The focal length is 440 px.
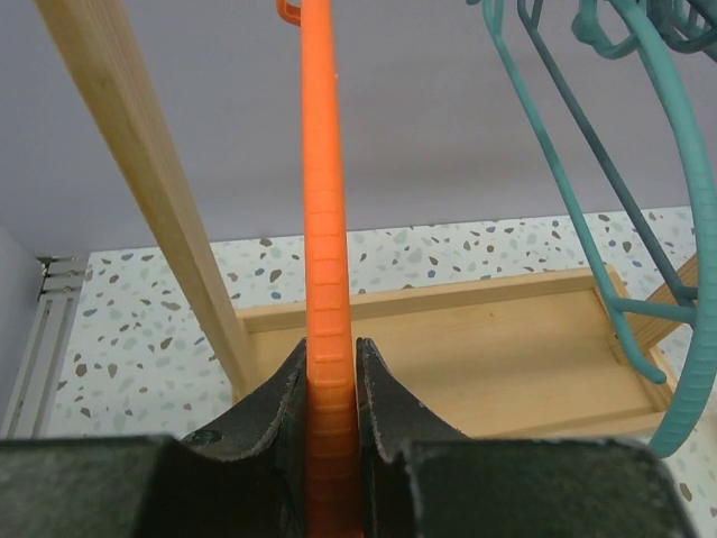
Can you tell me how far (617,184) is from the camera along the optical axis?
27.5cm

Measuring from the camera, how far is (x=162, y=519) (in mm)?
34

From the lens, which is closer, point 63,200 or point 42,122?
point 42,122

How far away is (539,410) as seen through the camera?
1.895 feet

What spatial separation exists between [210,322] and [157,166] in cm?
15.0

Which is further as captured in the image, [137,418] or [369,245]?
[369,245]

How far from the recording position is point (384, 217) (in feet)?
2.383

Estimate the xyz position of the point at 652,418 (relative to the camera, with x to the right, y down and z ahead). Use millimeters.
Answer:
(366, 186, 532)

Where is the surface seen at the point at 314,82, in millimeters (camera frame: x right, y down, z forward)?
(-12, -53, 124)

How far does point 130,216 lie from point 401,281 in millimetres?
418

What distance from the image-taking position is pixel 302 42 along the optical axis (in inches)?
5.22

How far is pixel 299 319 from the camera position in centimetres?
61.2

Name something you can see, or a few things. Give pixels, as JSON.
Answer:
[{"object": "orange hanger", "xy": [318, 189]}]

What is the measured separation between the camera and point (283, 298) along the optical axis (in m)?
0.664

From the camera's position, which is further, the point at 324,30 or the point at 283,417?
the point at 324,30

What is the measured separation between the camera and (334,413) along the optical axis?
0.097 m

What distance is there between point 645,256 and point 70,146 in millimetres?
881
